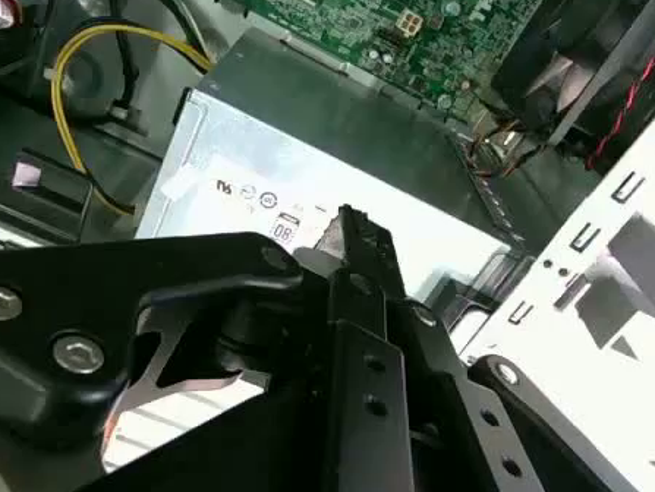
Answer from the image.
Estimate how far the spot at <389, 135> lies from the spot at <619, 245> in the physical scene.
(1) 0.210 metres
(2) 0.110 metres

1

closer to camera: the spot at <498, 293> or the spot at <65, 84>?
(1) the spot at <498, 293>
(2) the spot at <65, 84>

1

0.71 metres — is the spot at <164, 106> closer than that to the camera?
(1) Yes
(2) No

1

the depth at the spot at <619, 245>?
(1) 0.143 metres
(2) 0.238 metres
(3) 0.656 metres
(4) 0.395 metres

4

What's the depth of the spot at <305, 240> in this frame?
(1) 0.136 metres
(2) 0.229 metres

2

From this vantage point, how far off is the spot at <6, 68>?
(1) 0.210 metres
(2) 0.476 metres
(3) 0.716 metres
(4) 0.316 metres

4

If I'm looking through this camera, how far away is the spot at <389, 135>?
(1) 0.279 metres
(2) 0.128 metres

1

